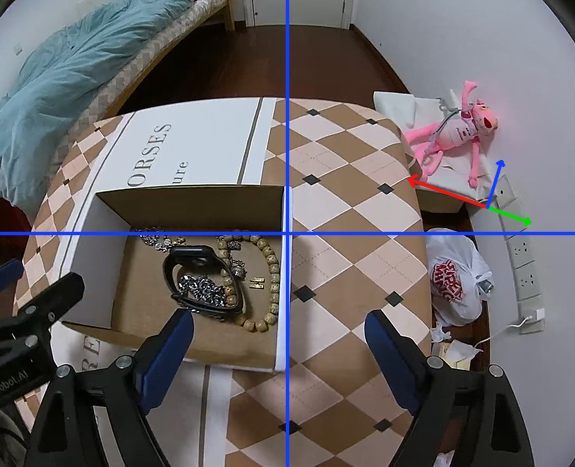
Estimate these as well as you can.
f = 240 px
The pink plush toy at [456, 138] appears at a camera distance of 56.1 cm.
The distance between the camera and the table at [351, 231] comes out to 22.9 cm.
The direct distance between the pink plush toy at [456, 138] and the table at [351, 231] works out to 63.7 cm.
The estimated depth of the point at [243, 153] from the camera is 27.0 cm.
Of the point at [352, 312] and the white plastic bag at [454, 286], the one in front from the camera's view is the point at [352, 312].
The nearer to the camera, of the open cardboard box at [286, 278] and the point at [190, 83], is the open cardboard box at [286, 278].
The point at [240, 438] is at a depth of 14.7 cm.
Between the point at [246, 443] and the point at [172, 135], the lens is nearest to the point at [246, 443].
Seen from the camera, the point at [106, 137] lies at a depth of 29.8 cm.
